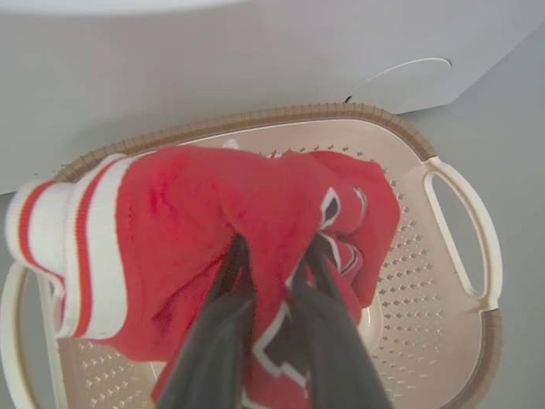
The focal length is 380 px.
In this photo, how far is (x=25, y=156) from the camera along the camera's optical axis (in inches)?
12.72

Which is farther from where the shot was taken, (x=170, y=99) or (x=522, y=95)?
(x=522, y=95)

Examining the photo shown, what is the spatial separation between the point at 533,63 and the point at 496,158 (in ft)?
0.57

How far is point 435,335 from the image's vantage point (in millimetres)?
325

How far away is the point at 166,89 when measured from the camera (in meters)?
0.28

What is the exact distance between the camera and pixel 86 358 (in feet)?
0.79

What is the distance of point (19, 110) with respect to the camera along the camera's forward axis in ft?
0.86

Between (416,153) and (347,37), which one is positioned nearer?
(347,37)

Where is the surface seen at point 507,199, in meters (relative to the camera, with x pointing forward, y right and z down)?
(0.464, 0.290, -0.006)

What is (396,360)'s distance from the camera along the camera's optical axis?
0.35 metres

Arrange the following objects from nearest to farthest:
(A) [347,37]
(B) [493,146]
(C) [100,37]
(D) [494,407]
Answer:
(C) [100,37] < (A) [347,37] < (D) [494,407] < (B) [493,146]

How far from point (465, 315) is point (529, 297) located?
0.644 ft

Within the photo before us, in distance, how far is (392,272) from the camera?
38.8 cm

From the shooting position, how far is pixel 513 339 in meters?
0.41

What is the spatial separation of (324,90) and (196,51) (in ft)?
0.40

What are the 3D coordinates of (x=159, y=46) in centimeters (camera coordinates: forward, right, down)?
(23.4, -6.8, -9.5)

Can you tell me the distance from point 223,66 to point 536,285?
429 mm

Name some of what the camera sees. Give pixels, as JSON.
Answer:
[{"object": "striped white hem", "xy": [59, 252]}, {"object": "lettered red jersey", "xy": [191, 206]}]
